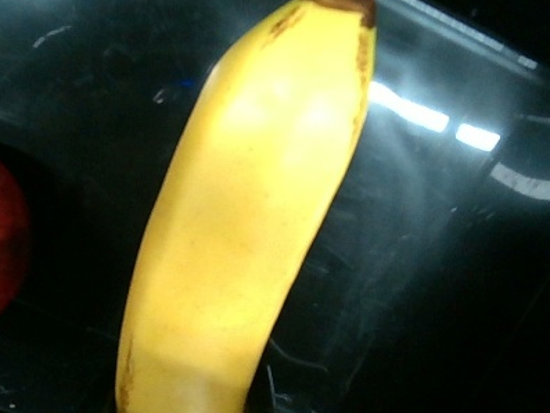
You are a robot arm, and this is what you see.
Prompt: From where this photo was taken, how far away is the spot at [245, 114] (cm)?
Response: 11.2 cm

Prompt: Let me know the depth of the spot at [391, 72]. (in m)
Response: 0.200 m

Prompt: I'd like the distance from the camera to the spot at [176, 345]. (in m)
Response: 0.122 m

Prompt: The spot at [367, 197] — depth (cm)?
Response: 21.1 cm

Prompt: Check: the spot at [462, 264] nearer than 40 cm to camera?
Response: yes

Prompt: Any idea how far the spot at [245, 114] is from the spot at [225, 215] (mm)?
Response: 22 mm

